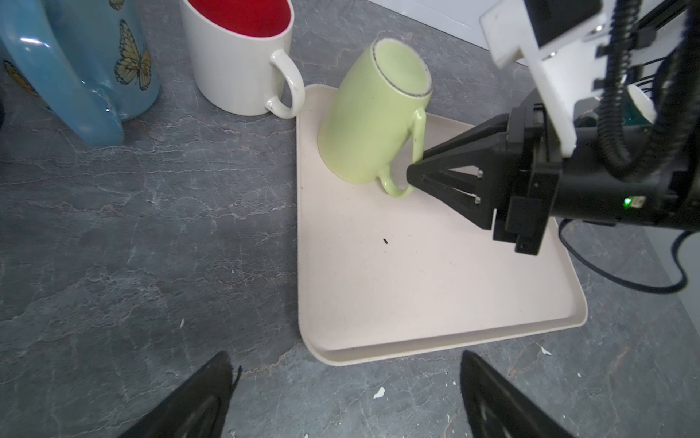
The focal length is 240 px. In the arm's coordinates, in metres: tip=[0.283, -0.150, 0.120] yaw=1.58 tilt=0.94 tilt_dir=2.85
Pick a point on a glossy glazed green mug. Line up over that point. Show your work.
Glossy glazed green mug: pixel (375, 114)
Spot straight below the gripper: (292, 347)
Gap right in the image: about 0.036 m
Gap up in the image: about 0.162 m
Image right, in the arm's axes = (cos(yaw), sin(yaw)) = (cos(1.58), sin(1.58)) = (-0.009, 1.000)
Image up, in the arm's axes = (-sin(yaw), cos(yaw)) = (-1.000, -0.009)
Move = gap right * image right + gap up * image up = 0.036 * (-0.009, 1.000) + 0.162 * (-1.000, -0.009) = (-0.162, 0.035) m
New position = tip + move = (0.283, -0.150) + (-0.162, 0.035) = (0.121, -0.115) m
Distance to move = sqrt((-0.162)^2 + 0.035^2) = 0.166 m
Already lined up (within 0.02 m)? 0.166 >= 0.02, so no
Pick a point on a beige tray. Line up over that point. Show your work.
Beige tray: pixel (438, 289)
Spot straight below the gripper: (292, 347)
Gap right in the image: about 0.148 m
Gap up in the image: about 0.050 m
Image right, in the arm's axes = (cos(yaw), sin(yaw)) = (cos(1.58), sin(1.58)) = (-0.009, 1.000)
Image up, in the arm's axes = (-sin(yaw), cos(yaw)) = (-1.000, -0.009)
Move = gap right * image right + gap up * image up = 0.148 * (-0.009, 1.000) + 0.050 * (-1.000, -0.009) = (-0.051, 0.148) m
New position = tip + move = (0.283, -0.150) + (-0.051, 0.148) = (0.232, -0.002) m
Distance to move = sqrt((-0.051)^2 + 0.148^2) = 0.157 m
Already lined up (within 0.02 m)? 0.157 >= 0.02, so no
